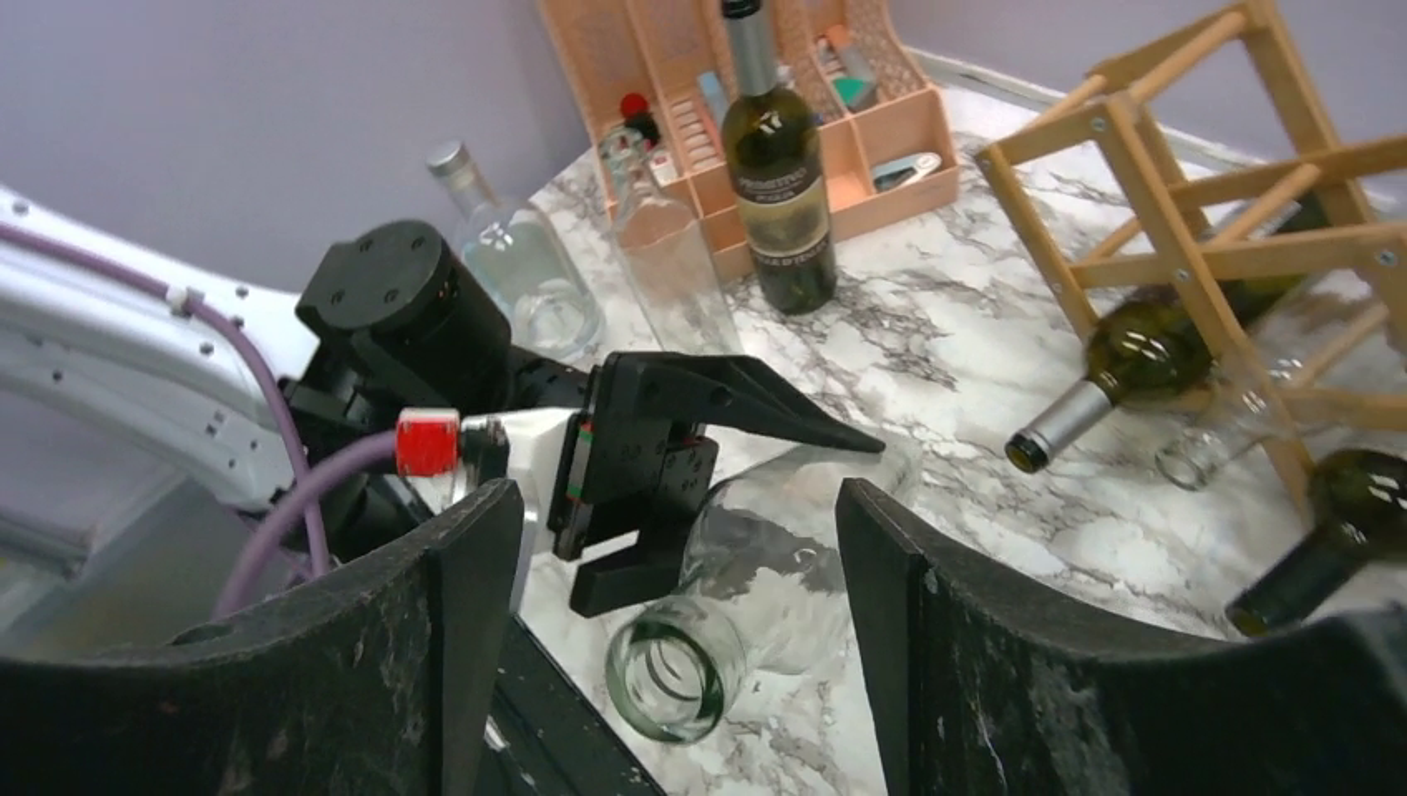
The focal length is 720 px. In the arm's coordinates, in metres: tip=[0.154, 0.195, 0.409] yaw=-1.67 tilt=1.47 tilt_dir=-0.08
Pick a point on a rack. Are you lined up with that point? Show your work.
Rack: at (1100, 115)
Spot straight below the gripper: (841, 761)
Offset right in the picture ≈ 0.195 m
Offset up in the picture ≈ 0.289 m
Picture right, in the arm's axes = (cos(yaw), sin(yaw)) = (cos(-1.67), sin(-1.67)) = (-0.099, -0.995)
Picture up, in the arm's axes = (-sin(yaw), cos(yaw)) = (0.995, -0.099)
Move = offset right × picture right + offset up × picture up = 0.195 × (-0.099, -0.995) + 0.289 × (0.995, -0.099) = (0.268, -0.223) m
New position = tip + move = (0.154, 0.195) + (0.268, -0.223) = (0.422, -0.028) m
Length of the move = √(0.268² + (-0.223)²) = 0.349 m
Lined up (within 0.02 m)? 0.349 ≥ 0.02, so no
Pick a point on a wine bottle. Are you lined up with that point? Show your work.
Wine bottle: at (1145, 349)
Spot straight below the gripper: (841, 761)
Offset right in the picture ≈ 0.229 m
Offset up in the picture ≈ 0.220 m
Picture right, in the arm's axes = (cos(yaw), sin(yaw)) = (cos(-1.67), sin(-1.67)) = (-0.099, -0.995)
Picture up, in the arm's axes = (-sin(yaw), cos(yaw)) = (0.995, -0.099)
Move = offset right × picture right + offset up × picture up = 0.229 × (-0.099, -0.995) + 0.220 × (0.995, -0.099) = (0.196, -0.250) m
New position = tip + move = (0.154, 0.195) + (0.196, -0.250) = (0.350, -0.055) m
Length of the move = √(0.196² + (-0.250)²) = 0.318 m
Lined up (within 0.02 m)? 0.318 ≥ 0.02, so no
